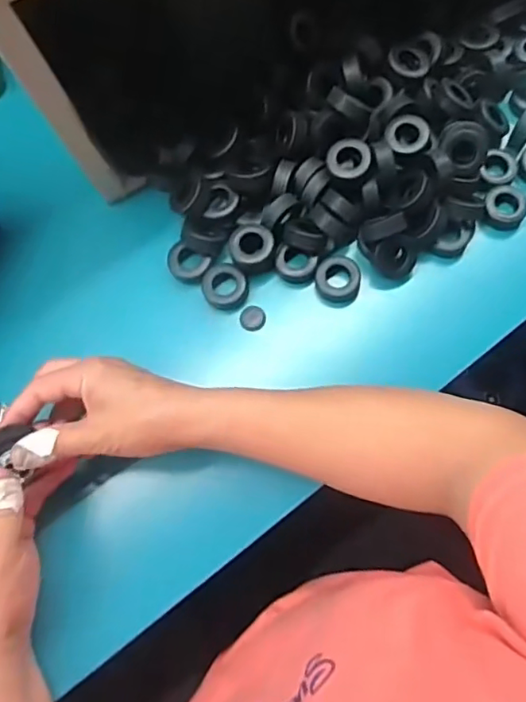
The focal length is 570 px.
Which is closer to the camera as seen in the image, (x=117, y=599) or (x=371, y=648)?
(x=371, y=648)

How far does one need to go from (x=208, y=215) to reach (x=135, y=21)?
0.664 ft

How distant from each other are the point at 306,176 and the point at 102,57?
22.6cm

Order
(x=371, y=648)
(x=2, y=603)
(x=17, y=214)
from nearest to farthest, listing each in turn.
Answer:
1. (x=371, y=648)
2. (x=2, y=603)
3. (x=17, y=214)

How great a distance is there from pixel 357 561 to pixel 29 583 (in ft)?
0.918

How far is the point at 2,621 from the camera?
382 millimetres

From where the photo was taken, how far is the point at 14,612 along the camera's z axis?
395 mm

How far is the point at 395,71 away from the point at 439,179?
0.114 meters

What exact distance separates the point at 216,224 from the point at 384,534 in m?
0.316

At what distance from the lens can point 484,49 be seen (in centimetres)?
50.9

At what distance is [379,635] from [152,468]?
0.770 ft

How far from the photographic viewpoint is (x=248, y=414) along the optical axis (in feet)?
1.344

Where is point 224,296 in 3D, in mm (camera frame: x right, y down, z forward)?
(-32, -47, 481)

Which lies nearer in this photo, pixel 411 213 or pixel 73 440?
pixel 73 440

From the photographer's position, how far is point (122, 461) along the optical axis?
46.9 cm

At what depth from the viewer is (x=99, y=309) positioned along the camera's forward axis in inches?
22.60

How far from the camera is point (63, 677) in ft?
1.424

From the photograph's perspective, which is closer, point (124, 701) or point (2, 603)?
point (2, 603)

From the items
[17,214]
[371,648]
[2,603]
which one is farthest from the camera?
[17,214]

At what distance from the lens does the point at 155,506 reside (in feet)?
1.556

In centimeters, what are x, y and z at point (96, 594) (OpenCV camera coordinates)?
(-12.3, 17.9, 45.4)

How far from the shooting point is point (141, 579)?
45.8cm

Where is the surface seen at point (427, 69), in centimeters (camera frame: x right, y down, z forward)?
(14.5, -24.9, 47.3)
